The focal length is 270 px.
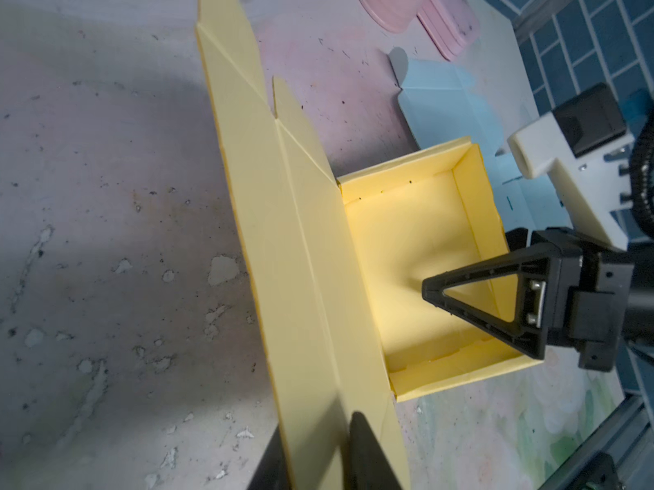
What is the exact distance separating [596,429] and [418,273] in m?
0.417

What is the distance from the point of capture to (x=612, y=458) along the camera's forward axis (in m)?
0.386

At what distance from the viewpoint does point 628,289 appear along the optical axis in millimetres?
148

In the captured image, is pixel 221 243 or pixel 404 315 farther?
pixel 404 315

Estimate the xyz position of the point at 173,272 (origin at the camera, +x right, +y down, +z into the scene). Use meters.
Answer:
(-0.095, 0.016, 0.167)

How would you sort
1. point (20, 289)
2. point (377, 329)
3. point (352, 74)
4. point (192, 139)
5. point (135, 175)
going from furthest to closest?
point (352, 74) → point (377, 329) → point (192, 139) → point (135, 175) → point (20, 289)

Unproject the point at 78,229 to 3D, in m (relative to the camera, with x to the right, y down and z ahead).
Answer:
(-0.137, -0.008, 0.149)

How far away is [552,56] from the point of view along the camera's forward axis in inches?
25.00

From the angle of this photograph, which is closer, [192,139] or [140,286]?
[140,286]

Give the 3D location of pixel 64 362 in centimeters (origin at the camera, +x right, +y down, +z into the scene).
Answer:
(-13.2, 5.5, 13.0)

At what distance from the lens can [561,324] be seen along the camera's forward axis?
16.3 centimetres

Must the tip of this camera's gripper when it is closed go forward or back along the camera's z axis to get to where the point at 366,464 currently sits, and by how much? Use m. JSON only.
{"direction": "back", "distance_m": 0.024}

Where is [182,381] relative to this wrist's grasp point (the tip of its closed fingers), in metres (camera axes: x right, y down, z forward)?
(-0.081, 0.017, 0.064)

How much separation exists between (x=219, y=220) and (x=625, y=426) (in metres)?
0.670

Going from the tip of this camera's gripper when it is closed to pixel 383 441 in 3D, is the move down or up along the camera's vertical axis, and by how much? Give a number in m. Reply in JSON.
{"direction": "down", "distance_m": 0.033}

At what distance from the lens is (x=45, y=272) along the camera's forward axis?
0.450 ft

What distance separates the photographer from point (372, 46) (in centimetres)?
34.0

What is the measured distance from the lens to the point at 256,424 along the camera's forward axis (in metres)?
0.166

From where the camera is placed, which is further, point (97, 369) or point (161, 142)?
point (161, 142)

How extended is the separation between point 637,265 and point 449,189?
12.6 cm

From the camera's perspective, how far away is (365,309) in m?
0.197

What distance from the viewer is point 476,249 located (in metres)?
0.242

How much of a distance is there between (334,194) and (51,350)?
186 mm

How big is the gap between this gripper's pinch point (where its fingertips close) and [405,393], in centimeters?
13.1

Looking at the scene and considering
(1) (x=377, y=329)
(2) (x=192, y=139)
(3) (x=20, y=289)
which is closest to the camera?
(3) (x=20, y=289)

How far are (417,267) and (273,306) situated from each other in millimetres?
195

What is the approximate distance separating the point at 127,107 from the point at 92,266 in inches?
3.89
